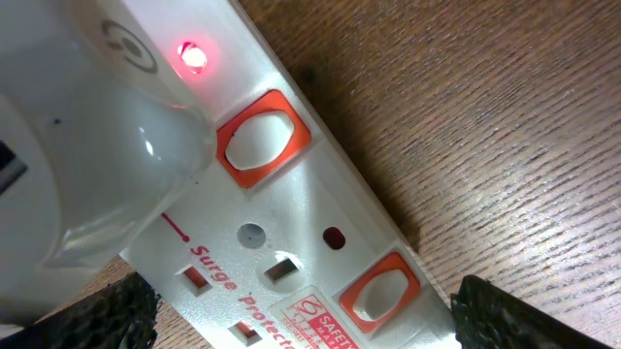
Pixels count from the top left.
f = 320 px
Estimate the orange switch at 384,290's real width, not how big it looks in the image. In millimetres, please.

around 22 millimetres

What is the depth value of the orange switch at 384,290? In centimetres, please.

around 8.7 centimetres

